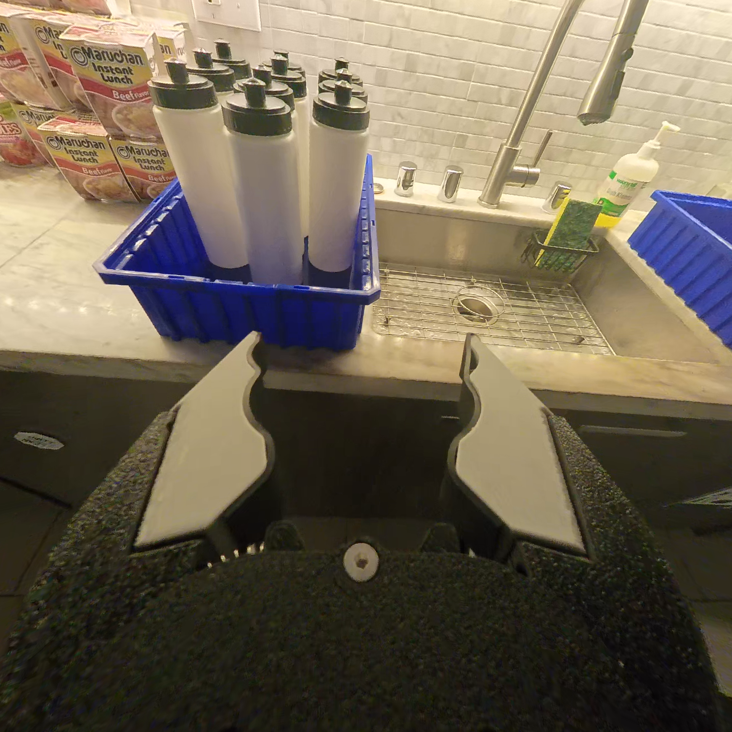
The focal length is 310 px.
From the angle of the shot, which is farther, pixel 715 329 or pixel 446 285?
pixel 446 285

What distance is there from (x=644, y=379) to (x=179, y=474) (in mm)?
555

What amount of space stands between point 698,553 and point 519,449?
169.2 cm

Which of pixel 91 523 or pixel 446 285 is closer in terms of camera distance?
pixel 91 523

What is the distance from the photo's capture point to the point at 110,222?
512mm

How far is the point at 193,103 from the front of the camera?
1.056 ft

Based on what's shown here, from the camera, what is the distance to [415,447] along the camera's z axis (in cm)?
50.7

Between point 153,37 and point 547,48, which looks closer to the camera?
point 153,37

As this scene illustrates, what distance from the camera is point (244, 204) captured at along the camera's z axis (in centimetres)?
34.4

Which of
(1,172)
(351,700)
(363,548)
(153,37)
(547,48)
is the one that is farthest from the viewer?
(1,172)

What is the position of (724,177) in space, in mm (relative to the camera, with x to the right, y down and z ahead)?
(876, -461, 750)

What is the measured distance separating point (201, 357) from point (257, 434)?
0.326 metres

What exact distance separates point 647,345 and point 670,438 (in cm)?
22.3

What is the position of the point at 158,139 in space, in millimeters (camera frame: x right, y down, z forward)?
(-323, -352, 478)

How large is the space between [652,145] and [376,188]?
0.566 meters

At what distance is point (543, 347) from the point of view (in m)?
0.697

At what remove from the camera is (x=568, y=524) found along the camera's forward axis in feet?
0.202

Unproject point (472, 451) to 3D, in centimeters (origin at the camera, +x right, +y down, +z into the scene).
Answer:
(2.7, 2.2, 7.7)

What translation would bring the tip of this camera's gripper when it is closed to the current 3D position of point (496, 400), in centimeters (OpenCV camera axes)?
(4.0, 2.5, -5.9)

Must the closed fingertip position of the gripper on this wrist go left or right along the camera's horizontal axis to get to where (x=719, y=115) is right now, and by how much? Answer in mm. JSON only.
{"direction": "right", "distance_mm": 759}

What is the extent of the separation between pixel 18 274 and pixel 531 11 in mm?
926

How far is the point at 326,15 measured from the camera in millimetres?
552

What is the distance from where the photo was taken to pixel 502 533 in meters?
0.062

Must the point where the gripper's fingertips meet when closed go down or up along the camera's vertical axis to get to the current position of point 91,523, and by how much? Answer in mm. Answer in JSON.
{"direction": "down", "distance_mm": 46}

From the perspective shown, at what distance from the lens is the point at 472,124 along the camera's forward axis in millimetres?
677

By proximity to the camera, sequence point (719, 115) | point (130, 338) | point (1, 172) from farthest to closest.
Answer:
point (719, 115), point (1, 172), point (130, 338)

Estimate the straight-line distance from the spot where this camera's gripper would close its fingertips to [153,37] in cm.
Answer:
61.6
